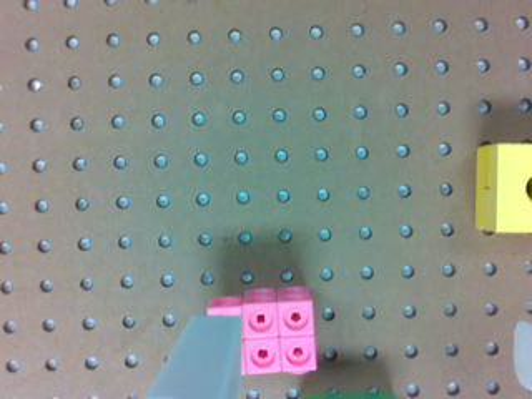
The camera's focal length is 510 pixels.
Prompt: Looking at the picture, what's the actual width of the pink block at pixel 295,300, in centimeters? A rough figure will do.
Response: 2 cm.

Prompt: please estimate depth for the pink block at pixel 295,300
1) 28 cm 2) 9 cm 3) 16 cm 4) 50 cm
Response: 1)

